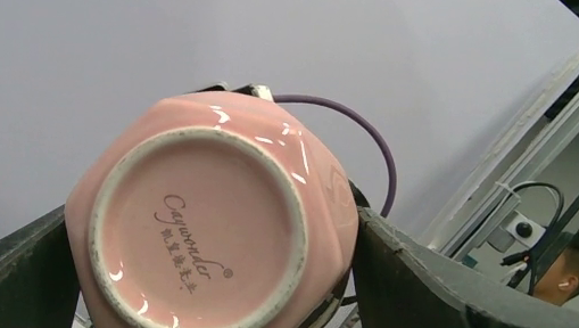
Which is closer: the point at (397, 185), the point at (245, 198)? -> point at (245, 198)
How far is the point at (264, 157) from where the picture was taken, in mm? Just the number. -> 99
Compute the depth of the point at (166, 321) in camera coordinates. (in mm) Just the number. -> 98
